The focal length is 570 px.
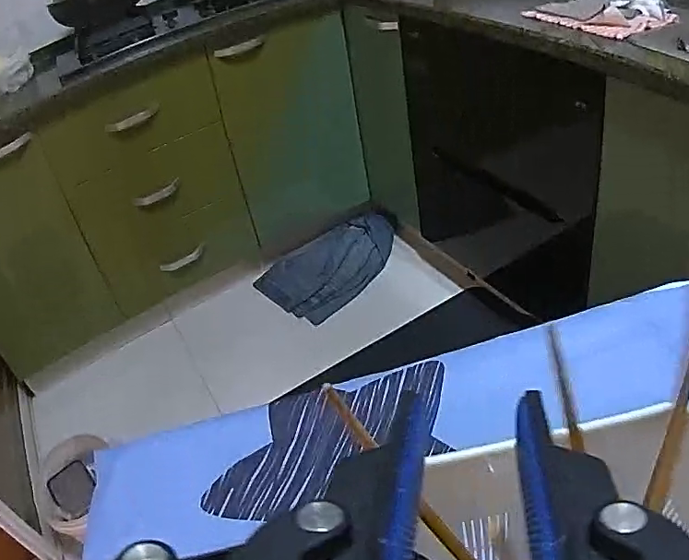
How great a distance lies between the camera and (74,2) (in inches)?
48.93

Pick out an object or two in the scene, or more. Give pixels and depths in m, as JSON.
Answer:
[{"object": "green cabinets", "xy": [150, 193], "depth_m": 1.468}]

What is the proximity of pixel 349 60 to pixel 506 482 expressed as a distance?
1.507m

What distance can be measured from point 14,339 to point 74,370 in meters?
0.240

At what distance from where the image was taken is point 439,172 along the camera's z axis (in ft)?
4.638

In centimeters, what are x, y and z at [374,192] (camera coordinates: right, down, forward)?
(9.5, -28.3, 183.1)

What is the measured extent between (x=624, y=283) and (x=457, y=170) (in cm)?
51.5

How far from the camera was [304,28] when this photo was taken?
1434 millimetres

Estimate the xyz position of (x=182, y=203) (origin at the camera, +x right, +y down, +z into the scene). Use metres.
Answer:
(-0.459, -0.208, 1.537)

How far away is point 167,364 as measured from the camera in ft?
5.205

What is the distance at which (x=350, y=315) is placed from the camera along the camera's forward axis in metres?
1.609

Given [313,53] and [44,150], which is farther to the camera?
[313,53]

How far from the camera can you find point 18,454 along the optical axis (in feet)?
4.231

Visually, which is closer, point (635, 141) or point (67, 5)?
point (635, 141)

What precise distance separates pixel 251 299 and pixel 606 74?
1.240m

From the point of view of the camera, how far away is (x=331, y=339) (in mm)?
1551

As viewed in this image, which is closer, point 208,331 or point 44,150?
point 44,150

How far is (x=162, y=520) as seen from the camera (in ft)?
1.328
